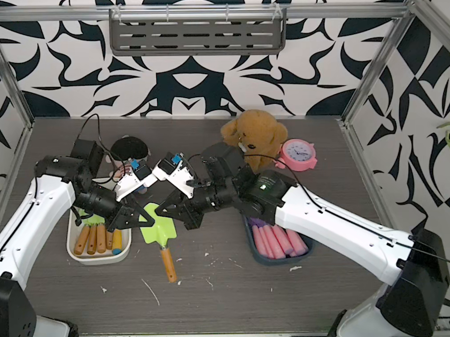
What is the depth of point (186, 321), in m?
0.808
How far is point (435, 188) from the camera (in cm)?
86.8
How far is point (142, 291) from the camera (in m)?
0.856
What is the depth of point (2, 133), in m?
1.112
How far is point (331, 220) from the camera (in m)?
0.503
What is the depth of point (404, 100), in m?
0.989
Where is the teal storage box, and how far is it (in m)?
(290, 259), 0.873 m
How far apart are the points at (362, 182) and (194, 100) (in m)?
0.616
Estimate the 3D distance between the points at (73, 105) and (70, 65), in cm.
17.3
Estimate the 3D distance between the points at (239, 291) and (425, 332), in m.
0.458
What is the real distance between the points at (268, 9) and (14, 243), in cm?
87.6
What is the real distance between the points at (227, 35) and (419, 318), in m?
0.839
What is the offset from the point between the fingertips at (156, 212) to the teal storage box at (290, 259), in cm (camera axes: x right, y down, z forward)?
33.9, 15.1, 15.5
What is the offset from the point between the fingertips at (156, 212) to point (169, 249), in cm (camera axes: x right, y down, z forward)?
2.7, 8.7, 2.9
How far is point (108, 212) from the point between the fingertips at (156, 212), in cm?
10.6
